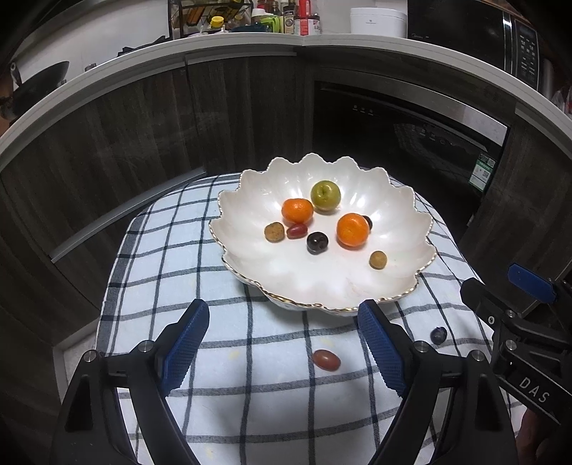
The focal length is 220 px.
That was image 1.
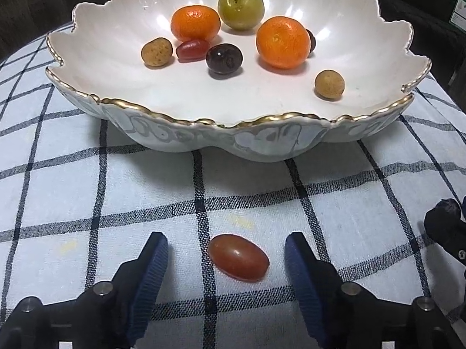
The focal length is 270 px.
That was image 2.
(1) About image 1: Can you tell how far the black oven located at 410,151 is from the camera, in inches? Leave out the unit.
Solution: 18
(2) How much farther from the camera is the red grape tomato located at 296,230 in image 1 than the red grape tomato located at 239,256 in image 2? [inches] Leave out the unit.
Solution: 7
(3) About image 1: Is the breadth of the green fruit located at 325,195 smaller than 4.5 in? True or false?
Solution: true
